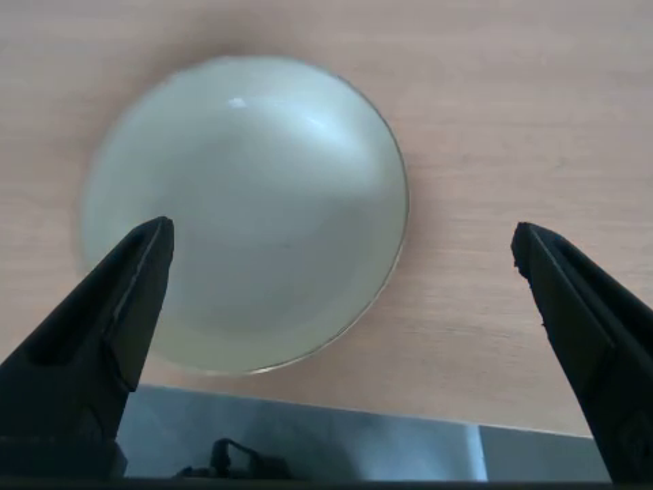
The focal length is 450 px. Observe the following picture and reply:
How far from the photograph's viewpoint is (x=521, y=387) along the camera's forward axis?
208mm

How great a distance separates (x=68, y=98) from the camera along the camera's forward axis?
267 mm

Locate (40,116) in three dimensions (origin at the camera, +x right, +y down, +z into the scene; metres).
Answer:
(-0.176, -0.079, 0.266)

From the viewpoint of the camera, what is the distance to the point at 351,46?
10.15 inches

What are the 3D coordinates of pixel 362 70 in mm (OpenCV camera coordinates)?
(20, -99, 253)

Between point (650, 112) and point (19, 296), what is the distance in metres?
0.35

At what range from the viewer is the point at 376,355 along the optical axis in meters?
0.22

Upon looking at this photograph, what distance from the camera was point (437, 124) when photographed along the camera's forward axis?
0.24 metres

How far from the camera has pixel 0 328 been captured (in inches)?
9.35

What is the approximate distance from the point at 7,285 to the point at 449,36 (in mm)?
286

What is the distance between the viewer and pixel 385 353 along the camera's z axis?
21.8 cm

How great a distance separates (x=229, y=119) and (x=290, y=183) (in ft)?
0.17

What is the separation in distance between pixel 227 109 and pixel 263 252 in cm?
8.3

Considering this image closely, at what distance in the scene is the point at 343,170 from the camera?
0.24 metres

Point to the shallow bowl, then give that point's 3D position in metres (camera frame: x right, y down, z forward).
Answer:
(245, 211), at (-0.044, -0.018, 0.239)
